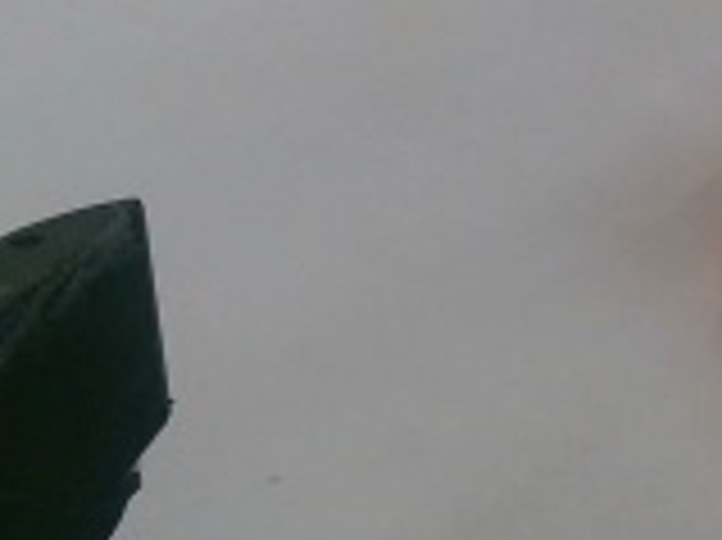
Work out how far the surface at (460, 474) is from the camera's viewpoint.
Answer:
Depth: 25 cm.
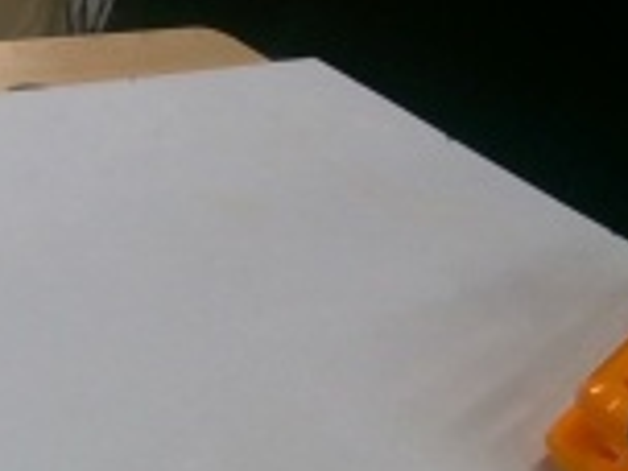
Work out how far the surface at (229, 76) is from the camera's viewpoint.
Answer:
Depth: 62 cm.
